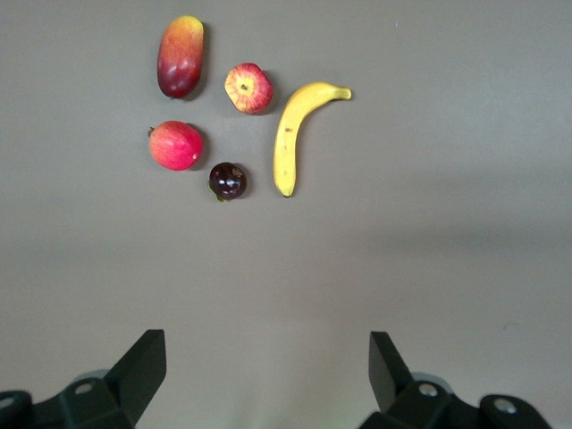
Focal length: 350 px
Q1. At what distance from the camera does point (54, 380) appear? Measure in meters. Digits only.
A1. 0.712

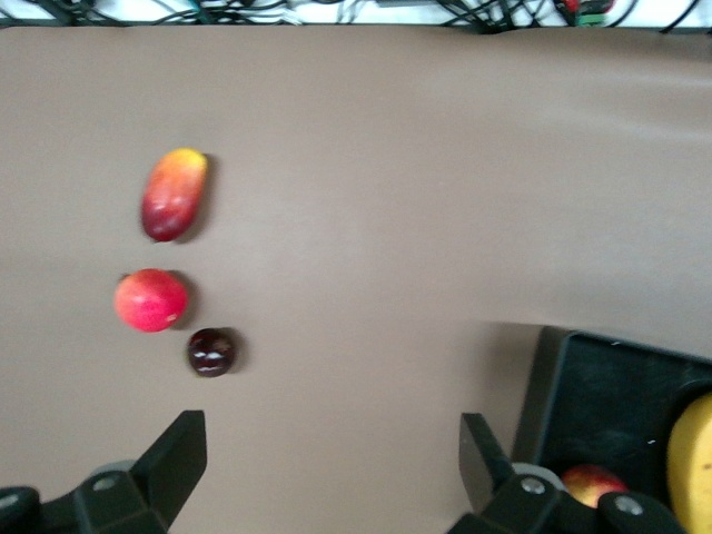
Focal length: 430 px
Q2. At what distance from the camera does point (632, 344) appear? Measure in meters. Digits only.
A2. 0.444

